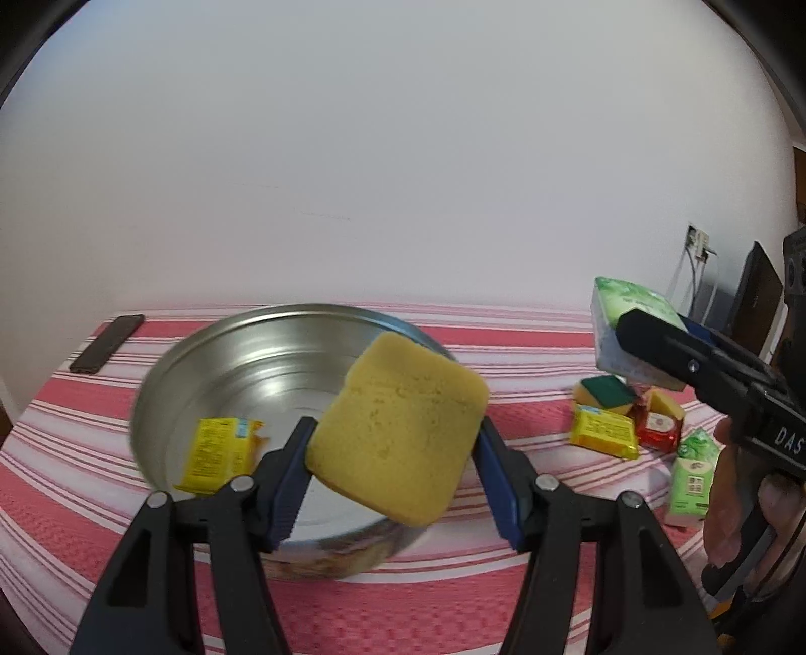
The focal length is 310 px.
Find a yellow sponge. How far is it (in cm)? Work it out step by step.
Location: (393, 444)
Edge pixels: (336, 397), (465, 461)
Size in pixels = √((465 − 336)² + (461 − 397)²) = 144 px
Real size ≈ 5.5 cm
Depth = focal length × real size ÷ size in pixels = 310 × 5.5 ÷ 144 = 11.8 cm
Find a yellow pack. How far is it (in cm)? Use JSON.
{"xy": [600, 431], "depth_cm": 25.0}
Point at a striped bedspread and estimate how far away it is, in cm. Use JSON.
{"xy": [384, 605], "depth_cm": 13.3}
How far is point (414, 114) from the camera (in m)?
0.364
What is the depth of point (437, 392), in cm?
12.5
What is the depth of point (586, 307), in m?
0.594
